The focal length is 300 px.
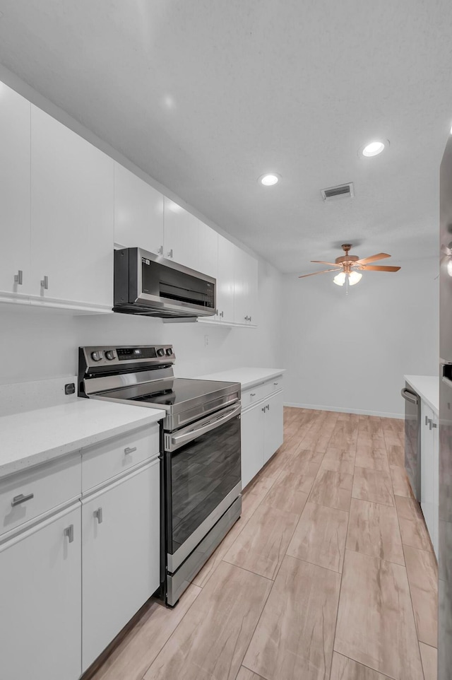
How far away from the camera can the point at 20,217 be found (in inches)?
48.3

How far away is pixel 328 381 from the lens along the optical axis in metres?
5.28

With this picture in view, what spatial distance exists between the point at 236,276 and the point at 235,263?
0.12m

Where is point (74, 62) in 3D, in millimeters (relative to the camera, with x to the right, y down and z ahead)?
(-717, -1311, 1424)

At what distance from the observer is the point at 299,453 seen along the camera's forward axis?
11.0 feet

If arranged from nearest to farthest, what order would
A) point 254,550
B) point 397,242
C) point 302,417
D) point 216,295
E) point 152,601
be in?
point 152,601 → point 254,550 → point 216,295 → point 397,242 → point 302,417

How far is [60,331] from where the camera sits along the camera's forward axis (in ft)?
5.59

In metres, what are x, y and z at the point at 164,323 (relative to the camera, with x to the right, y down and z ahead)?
(-0.52, -0.14, 2.51)

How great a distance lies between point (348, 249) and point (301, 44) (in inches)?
117

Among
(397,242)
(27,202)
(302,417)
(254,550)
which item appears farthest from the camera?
(302,417)

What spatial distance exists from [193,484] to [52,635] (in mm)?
775

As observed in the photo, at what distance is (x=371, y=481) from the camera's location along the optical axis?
2727 millimetres

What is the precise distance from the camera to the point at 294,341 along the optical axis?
5586mm

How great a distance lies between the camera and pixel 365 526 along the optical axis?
209 cm

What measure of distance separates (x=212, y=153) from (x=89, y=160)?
937 millimetres

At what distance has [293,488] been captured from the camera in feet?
8.45

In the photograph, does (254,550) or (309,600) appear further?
(254,550)

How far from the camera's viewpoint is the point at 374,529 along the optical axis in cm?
205

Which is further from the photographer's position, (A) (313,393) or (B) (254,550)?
(A) (313,393)

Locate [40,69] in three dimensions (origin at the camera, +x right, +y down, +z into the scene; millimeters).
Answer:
(-906, -1321, 1472)

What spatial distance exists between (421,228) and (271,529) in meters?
3.51

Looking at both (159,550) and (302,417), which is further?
(302,417)

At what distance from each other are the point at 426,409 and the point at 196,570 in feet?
5.68
